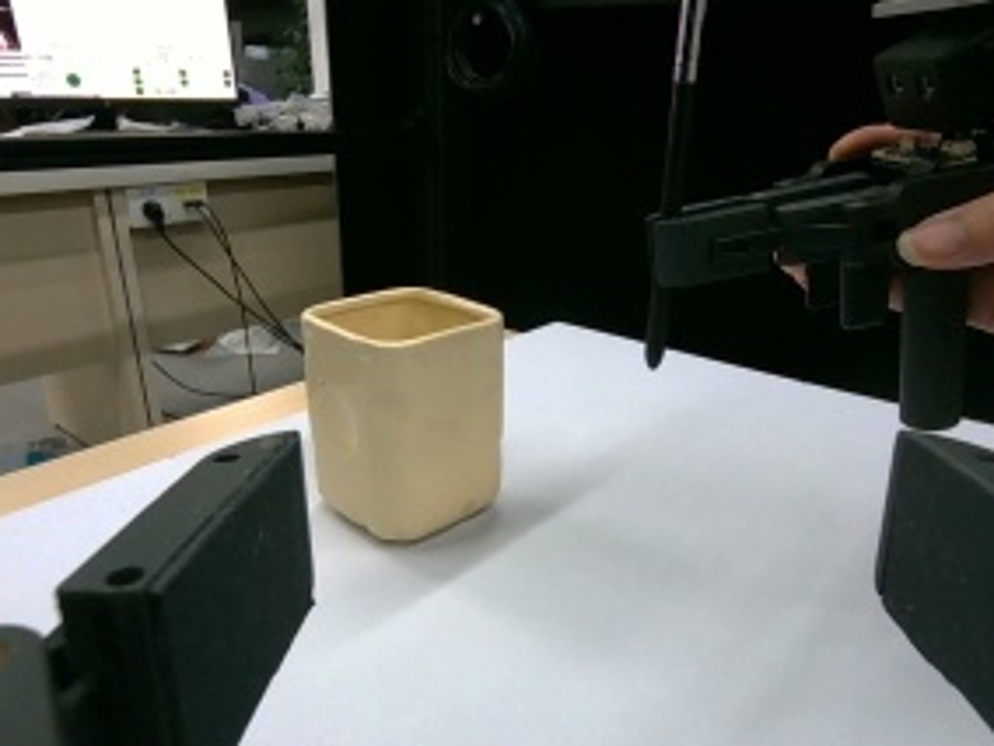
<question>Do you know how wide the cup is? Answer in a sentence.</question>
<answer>From the image, the width of the cup is estimated at 9.7 cm.</answer>
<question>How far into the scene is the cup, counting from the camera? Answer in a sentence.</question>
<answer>In this image, the depth of the cup is roughly 34.8 cm.</answer>
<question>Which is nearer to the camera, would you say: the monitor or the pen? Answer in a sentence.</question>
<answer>Of the monitor and the pen, the camera is closer to the pen.</answer>
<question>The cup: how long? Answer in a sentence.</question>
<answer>Measured along its longest side, the cup is about 13.8 cm.</answer>
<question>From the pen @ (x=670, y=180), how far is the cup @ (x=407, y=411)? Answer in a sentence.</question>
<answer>The pen and the cup sit about 15.6 cm from each other.</answer>
